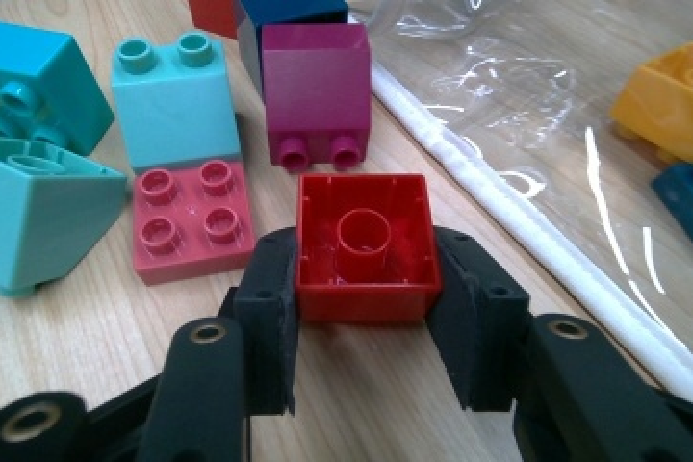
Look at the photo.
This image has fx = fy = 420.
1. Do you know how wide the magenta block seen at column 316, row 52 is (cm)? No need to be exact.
I'd say 3 cm.
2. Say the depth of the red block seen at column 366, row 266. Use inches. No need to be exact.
Looks like 3 in.
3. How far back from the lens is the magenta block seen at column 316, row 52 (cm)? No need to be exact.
12 cm, roughly.
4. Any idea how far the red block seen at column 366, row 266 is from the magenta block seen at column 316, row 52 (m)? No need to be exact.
I'd say 0.07 m.
